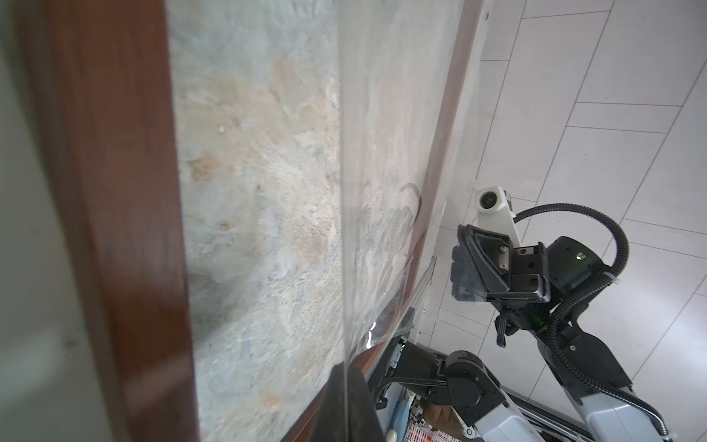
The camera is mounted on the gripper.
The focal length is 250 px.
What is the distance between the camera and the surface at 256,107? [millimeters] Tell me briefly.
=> Measured from the camera, the surface at 256,107 is 82 millimeters away.
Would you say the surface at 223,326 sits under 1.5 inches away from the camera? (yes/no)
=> no
